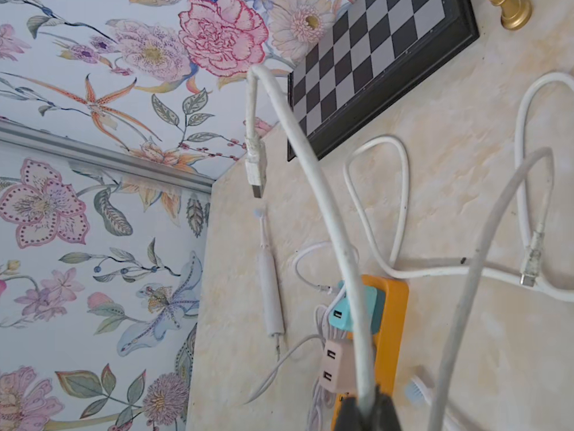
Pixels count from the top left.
Looking through the camera, the point at [473, 24] is about 36.3cm away.
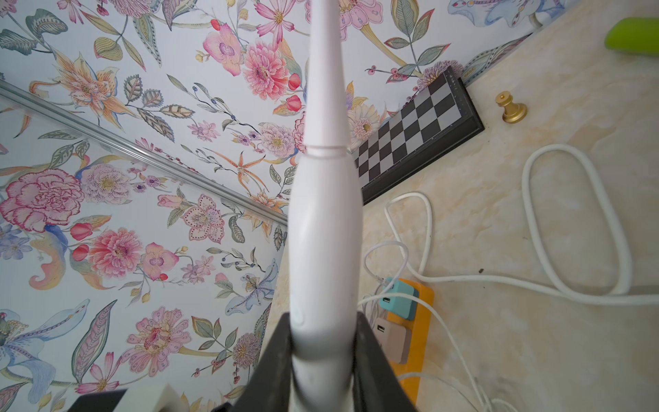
Looking through the camera, the point at [576, 340] is about 21.1cm away.
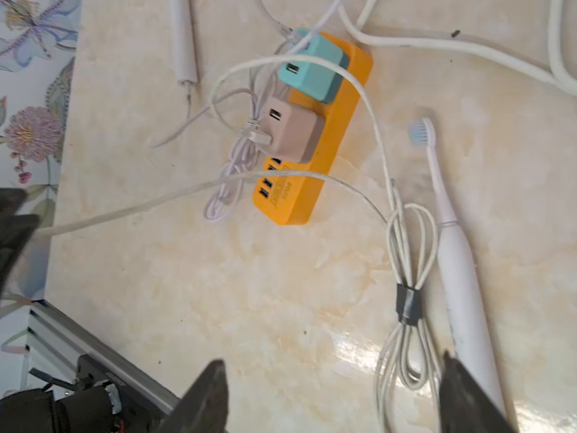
Looking through the camera, the point at [158, 248] is about 51.8cm away.
